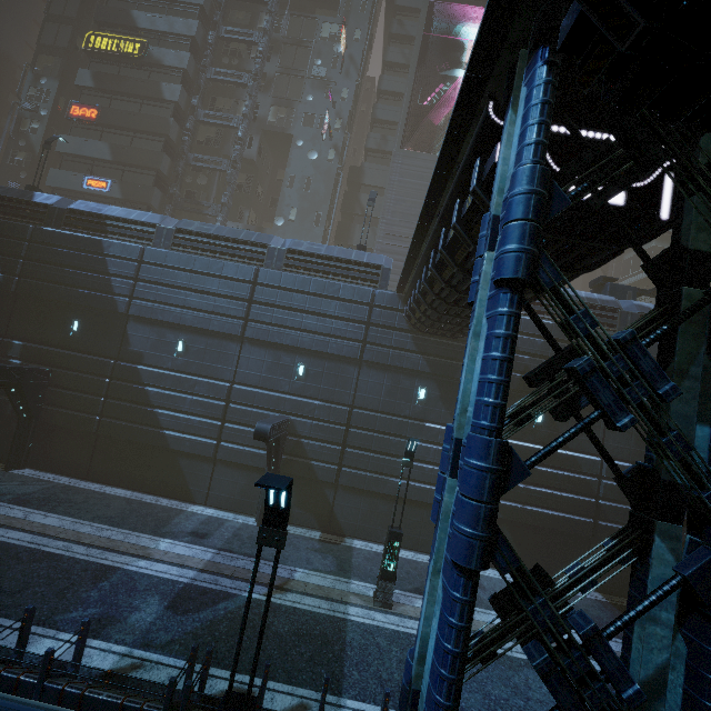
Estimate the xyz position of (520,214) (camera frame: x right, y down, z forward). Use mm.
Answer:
(1793, -1527, 3863)

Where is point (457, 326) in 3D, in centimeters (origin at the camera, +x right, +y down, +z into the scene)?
(397, -115, 1389)

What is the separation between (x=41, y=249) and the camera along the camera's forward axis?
1823 centimetres

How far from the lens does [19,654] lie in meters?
7.17

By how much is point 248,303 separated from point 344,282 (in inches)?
196

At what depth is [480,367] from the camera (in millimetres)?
4051

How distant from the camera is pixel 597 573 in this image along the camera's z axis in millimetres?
4512

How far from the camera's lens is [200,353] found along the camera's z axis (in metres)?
17.7

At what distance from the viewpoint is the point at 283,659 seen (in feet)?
29.0

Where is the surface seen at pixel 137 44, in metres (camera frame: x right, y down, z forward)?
(-18.21, -25.90, 29.66)

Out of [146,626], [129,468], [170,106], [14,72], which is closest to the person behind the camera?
[146,626]

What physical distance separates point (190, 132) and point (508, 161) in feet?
115

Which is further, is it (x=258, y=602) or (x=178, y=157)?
(x=178, y=157)

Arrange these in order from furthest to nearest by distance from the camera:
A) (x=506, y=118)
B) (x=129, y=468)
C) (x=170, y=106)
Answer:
(x=170, y=106), (x=129, y=468), (x=506, y=118)

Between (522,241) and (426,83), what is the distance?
175 ft

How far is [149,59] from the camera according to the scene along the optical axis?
1172 inches

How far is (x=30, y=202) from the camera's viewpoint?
19.0m

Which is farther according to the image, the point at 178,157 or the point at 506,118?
the point at 178,157

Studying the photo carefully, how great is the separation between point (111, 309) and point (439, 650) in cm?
2004

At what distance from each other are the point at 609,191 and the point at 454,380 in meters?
12.9

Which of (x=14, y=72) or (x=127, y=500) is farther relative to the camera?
(x=14, y=72)

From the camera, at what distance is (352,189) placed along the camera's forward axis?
1357 inches

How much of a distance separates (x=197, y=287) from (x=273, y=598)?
551 inches
